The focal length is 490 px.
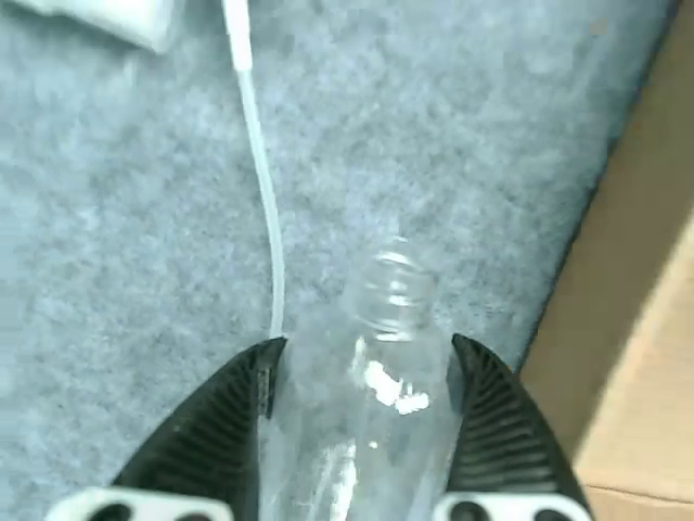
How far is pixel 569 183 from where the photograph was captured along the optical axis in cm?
13.3

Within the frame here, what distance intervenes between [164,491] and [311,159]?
8.5 cm

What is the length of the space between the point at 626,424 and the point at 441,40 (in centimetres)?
13.1

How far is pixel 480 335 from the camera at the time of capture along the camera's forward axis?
0.487 feet

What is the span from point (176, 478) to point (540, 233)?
109 mm

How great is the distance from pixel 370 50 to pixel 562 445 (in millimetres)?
107

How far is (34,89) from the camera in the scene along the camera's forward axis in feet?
0.395

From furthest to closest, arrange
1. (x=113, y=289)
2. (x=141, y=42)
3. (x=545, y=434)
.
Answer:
(x=113, y=289) → (x=141, y=42) → (x=545, y=434)

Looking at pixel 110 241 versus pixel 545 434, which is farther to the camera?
pixel 110 241

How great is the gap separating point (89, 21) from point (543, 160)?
115 millimetres

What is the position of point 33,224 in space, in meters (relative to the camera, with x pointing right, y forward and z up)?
(-0.088, 0.133, 0.010)

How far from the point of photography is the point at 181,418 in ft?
0.287

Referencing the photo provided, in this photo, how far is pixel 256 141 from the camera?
12.7 cm

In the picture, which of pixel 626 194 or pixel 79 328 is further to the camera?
pixel 79 328

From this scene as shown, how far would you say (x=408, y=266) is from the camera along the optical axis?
13.9 centimetres

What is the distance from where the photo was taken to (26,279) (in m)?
0.138

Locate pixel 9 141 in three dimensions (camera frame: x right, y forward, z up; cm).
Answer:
(-9.0, 12.5, 3.1)

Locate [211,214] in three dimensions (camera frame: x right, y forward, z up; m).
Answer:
(-0.040, 0.134, 0.013)

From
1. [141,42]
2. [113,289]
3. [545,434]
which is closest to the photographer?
[545,434]

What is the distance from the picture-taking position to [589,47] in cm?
12.1

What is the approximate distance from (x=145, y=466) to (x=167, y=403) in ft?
0.271

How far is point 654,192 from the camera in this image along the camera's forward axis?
0.107 meters
